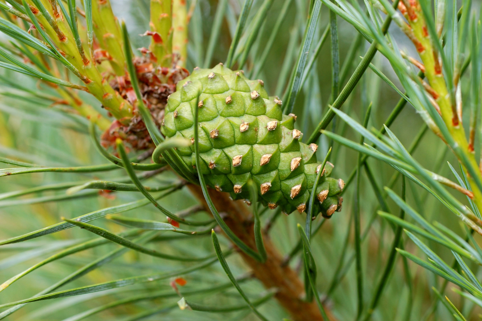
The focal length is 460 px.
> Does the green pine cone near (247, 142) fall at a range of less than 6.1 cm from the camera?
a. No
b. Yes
a. No
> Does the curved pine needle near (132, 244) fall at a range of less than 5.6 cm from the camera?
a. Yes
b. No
b. No
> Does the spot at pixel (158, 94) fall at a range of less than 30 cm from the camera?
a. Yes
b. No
a. Yes
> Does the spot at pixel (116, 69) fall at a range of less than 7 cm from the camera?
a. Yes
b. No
b. No
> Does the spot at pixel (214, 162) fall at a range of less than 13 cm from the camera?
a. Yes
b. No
a. Yes
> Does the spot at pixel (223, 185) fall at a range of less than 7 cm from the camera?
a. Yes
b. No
b. No
